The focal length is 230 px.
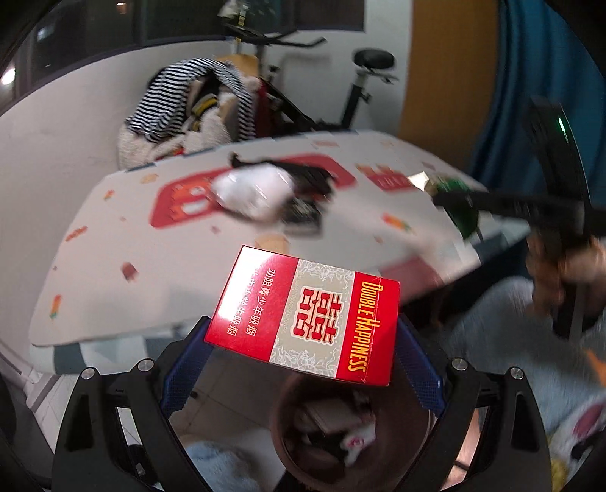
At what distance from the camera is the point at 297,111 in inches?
42.72

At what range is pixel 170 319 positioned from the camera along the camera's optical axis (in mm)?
211

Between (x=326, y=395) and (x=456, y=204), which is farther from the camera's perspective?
(x=326, y=395)

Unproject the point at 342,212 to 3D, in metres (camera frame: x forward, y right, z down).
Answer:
(0.341, 0.062, -0.058)

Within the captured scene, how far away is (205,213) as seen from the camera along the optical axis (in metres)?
0.343

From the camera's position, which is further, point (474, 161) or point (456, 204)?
point (474, 161)

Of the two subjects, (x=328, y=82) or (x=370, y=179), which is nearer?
(x=370, y=179)

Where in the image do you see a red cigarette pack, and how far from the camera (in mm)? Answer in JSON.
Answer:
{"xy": [307, 314], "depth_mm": 103}

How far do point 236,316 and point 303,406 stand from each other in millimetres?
427

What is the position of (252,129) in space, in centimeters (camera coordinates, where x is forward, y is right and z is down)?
(80.0, -18.9, -47.2)

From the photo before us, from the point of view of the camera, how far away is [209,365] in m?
0.631

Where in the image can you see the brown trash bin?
[288,435]

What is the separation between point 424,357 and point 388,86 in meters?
1.405

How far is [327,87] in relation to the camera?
1.146 m

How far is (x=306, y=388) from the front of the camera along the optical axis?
1.314 feet

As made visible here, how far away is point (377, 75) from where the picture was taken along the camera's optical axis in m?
0.806

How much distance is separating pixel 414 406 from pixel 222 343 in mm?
427

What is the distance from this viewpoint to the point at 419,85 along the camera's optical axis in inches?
21.63

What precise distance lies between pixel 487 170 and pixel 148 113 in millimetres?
1298
